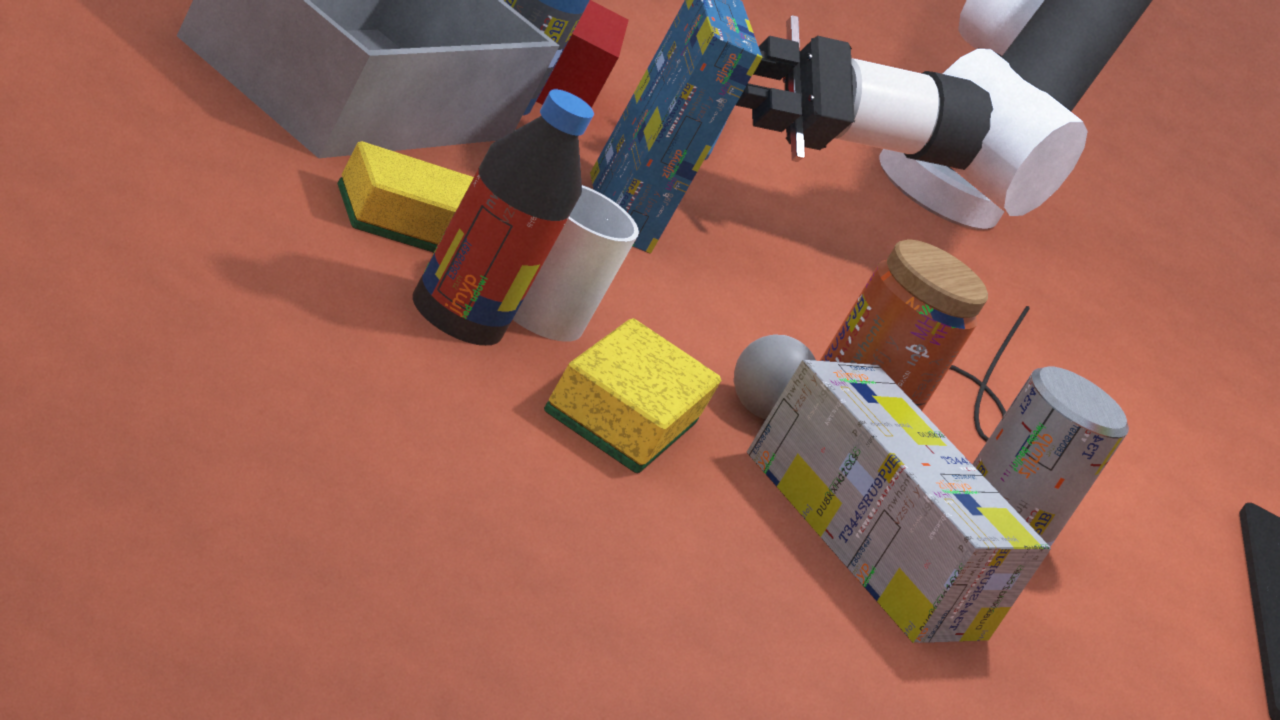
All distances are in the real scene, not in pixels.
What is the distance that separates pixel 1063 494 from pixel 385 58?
529 millimetres

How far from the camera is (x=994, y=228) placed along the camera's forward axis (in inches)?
92.64

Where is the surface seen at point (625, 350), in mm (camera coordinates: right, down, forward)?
(-9, -6, 1711)

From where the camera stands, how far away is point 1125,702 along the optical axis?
172.6 centimetres

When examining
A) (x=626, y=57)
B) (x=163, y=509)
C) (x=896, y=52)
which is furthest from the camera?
(x=896, y=52)

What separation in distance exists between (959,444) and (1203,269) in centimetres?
68.5

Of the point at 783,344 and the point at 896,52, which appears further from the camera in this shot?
the point at 896,52

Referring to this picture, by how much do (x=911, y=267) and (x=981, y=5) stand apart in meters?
0.556

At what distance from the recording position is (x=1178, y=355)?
7.577ft

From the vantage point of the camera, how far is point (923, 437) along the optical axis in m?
1.719

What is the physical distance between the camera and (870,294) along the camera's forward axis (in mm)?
1798

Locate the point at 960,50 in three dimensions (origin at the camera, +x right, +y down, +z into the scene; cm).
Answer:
(32.1, -31.0, 275.0)

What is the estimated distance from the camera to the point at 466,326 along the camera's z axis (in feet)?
5.567

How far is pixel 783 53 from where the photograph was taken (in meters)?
2.004

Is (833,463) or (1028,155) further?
(1028,155)

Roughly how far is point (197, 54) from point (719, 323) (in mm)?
402

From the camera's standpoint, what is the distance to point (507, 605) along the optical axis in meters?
1.471
